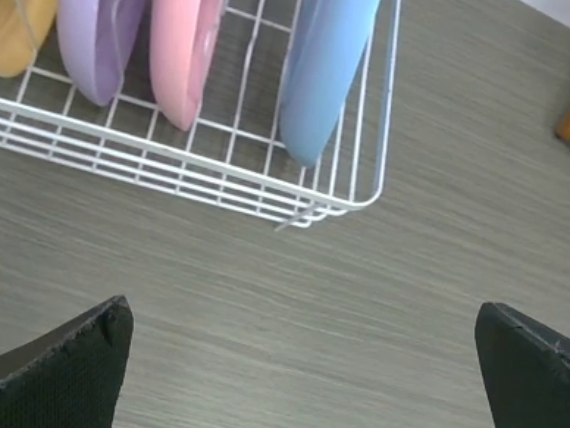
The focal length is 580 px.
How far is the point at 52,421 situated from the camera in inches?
4.04

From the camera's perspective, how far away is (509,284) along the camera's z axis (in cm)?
51.5

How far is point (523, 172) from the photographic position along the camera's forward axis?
1.853 feet

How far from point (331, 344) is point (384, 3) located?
0.346 meters

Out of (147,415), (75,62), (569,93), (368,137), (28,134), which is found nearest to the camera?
(75,62)

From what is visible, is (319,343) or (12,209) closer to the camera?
(12,209)

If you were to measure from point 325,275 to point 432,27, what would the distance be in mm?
298

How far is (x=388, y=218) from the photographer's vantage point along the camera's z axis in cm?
49.8

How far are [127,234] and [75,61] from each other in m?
0.139

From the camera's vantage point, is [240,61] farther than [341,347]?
Yes

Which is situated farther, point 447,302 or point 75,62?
point 447,302

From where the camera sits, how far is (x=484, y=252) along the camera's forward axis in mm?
518

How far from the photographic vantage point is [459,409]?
459 mm

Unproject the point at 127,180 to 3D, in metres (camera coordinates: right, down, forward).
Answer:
(-0.116, -0.024, 0.434)

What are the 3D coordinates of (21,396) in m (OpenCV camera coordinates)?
(-0.041, 0.029, 0.092)

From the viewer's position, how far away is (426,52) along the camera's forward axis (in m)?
0.576

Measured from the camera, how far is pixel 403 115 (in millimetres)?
541

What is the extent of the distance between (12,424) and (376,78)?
1.641ft

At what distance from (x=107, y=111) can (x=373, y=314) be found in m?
0.261

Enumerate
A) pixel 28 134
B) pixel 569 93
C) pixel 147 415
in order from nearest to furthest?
pixel 147 415 → pixel 28 134 → pixel 569 93

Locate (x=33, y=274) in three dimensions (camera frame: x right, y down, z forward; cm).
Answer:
(-16.9, 4.1, 39.7)

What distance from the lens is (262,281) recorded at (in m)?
0.444
